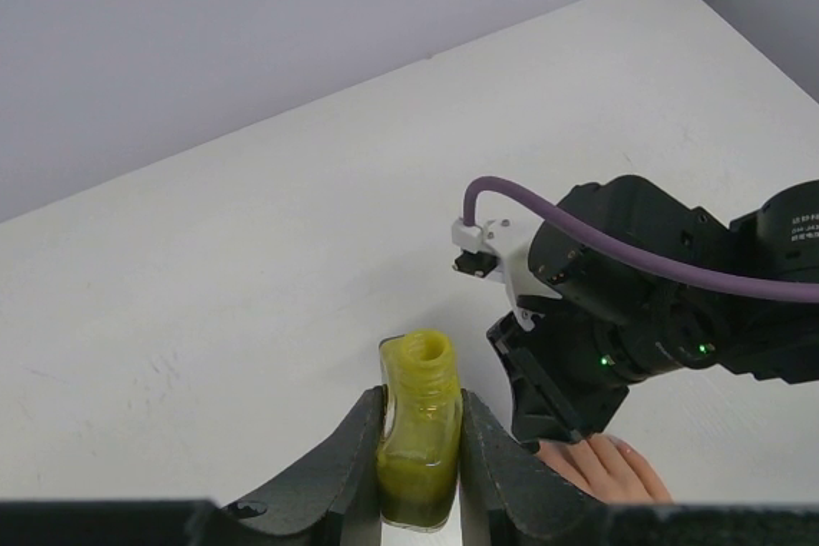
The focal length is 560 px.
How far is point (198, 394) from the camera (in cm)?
50.4
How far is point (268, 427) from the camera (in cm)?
49.6
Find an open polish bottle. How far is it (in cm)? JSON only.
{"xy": [422, 457], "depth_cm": 11.5}
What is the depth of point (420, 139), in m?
0.640
